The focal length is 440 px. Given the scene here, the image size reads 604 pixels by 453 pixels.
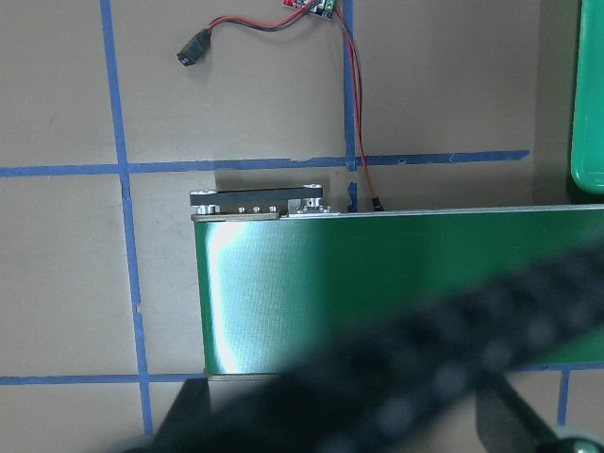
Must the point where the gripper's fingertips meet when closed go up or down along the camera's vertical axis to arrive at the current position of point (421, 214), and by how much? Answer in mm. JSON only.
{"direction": "up", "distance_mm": 70}

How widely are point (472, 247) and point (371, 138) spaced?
0.491 feet

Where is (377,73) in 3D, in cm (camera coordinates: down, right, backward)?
(-15.7, 7.3, -44.3)

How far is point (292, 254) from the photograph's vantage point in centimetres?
40.3

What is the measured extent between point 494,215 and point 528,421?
0.311 m

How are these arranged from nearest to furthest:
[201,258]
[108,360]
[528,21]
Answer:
[201,258] < [528,21] < [108,360]

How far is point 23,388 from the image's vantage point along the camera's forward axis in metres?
0.507

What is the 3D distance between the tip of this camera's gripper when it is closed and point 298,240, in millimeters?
246

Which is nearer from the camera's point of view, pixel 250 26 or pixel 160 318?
pixel 250 26

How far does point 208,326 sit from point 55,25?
0.337 m

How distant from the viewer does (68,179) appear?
464 mm

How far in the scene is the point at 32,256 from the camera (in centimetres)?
47.9

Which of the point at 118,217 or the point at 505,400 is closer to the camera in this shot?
the point at 505,400

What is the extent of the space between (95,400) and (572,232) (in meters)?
0.538

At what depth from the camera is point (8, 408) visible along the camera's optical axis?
0.512 meters

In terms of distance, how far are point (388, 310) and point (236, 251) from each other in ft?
0.501

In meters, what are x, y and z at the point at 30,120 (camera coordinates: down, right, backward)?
(-0.112, -0.285, -0.454)

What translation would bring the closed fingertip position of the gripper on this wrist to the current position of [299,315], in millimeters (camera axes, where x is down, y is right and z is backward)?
(25, -17, -254)

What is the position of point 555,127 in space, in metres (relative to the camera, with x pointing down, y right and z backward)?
(-0.104, 0.259, -0.451)

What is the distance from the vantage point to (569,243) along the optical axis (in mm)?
402

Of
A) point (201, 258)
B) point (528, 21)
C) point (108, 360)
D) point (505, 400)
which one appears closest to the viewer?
point (505, 400)

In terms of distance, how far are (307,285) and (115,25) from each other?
12.63 inches

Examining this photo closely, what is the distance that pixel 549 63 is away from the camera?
44.0 cm

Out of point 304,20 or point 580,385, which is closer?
point 304,20

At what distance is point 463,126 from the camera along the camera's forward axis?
1.483ft

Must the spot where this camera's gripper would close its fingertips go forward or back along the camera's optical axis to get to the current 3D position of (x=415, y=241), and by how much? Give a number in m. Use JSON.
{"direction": "forward", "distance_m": 0.240}

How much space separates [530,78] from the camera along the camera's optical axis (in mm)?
443
